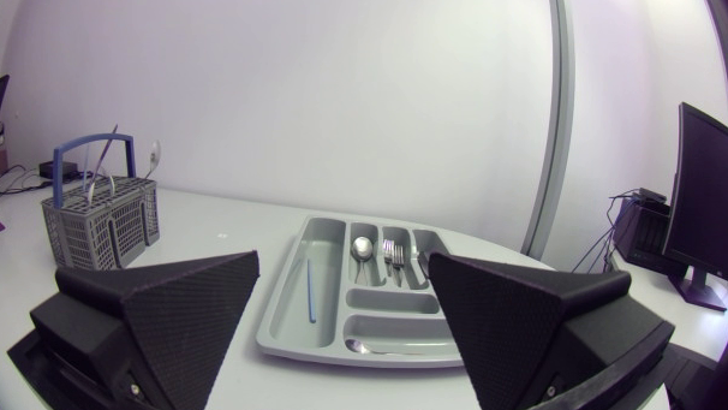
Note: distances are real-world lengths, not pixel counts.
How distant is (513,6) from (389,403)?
111.3 centimetres

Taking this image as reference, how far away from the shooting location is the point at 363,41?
2.237 ft

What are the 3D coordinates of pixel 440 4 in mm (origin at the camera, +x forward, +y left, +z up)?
(658, -250, 616)

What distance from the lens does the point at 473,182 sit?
0.83 m

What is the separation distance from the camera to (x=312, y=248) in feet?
1.80

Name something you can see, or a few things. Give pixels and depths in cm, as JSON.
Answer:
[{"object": "organizer", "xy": [364, 298], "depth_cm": 35.7}]

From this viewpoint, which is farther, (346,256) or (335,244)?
(335,244)

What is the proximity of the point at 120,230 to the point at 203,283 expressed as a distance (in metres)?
0.42

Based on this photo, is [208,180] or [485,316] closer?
[485,316]

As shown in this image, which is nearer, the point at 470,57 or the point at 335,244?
the point at 335,244

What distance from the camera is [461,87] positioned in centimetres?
74.2

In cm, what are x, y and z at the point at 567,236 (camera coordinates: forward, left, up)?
(93.9, -88.4, -14.9)

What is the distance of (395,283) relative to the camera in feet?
1.49

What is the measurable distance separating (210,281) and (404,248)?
51.9cm

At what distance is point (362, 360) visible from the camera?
24.7 centimetres

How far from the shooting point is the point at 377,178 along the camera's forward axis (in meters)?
0.80

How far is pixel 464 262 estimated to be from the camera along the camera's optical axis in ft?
0.26

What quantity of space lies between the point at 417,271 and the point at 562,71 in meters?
0.64
